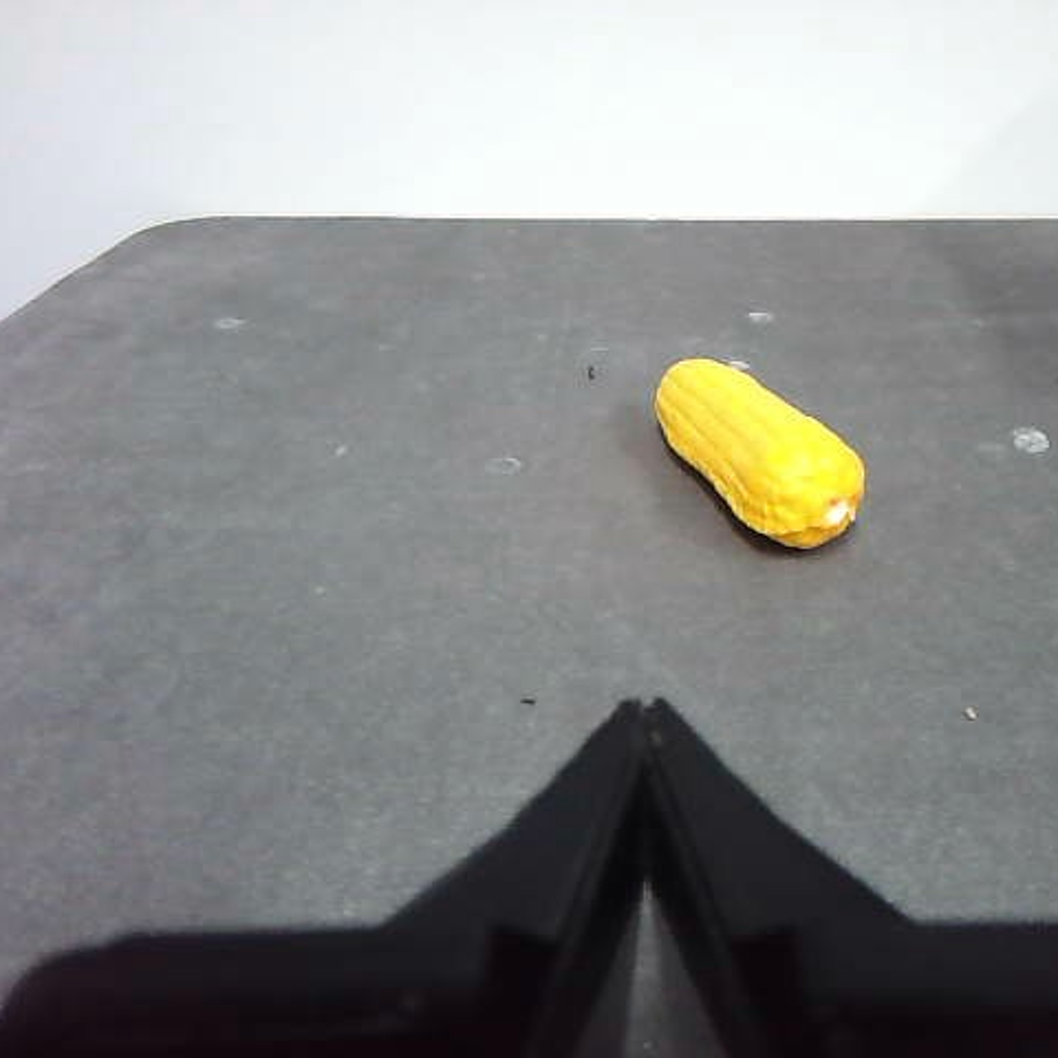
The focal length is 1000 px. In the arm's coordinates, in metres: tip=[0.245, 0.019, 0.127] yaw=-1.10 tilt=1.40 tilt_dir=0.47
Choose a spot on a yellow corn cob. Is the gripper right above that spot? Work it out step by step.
Yellow corn cob: at (759, 452)
Where the gripper would land: below the image
Error right in the image: about 0.043 m
Error up in the image: about 0.242 m
Image right, in the arm's axes = (cos(yaw), sin(yaw)) = (cos(-1.10), sin(-1.10)) = (0.454, -0.891)
Image up, in the arm's axes = (-sin(yaw), cos(yaw)) = (0.891, 0.454)
Move = error right * image right + error up * image up = 0.043 * (0.454, -0.891) + 0.242 * (0.891, 0.454) = (0.235, 0.072) m
Target = tip + move = (0.245, 0.019) + (0.235, 0.072) = (0.480, 0.091) m
Distance to move = sqrt(0.235^2 + 0.072^2) = 0.246 m
Lined up (within 0.02 m)? 0.246 >= 0.02, so no
